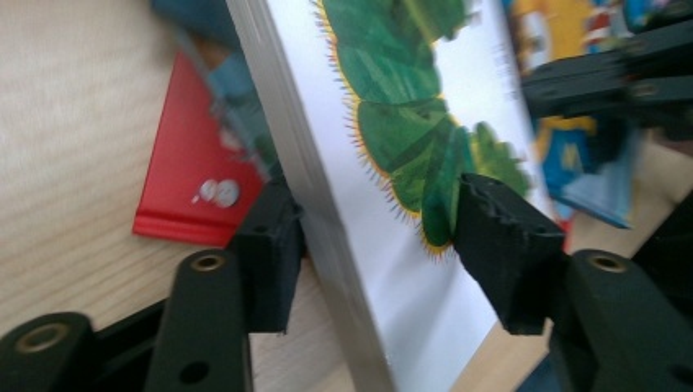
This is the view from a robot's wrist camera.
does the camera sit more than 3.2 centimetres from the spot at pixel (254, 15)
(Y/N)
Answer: Y
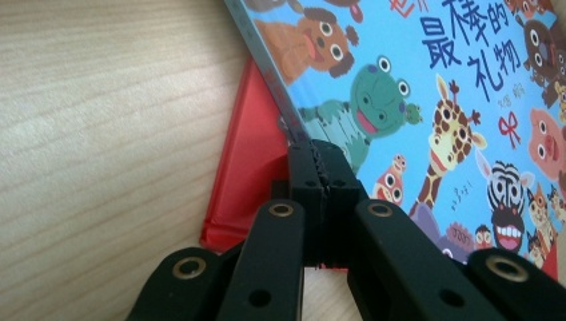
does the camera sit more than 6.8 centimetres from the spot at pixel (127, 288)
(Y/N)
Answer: Y
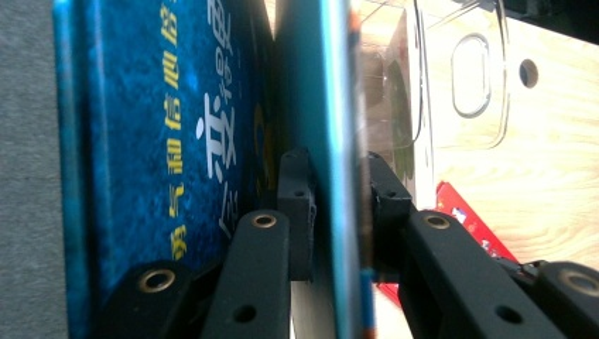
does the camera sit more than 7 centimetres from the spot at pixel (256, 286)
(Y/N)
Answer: N
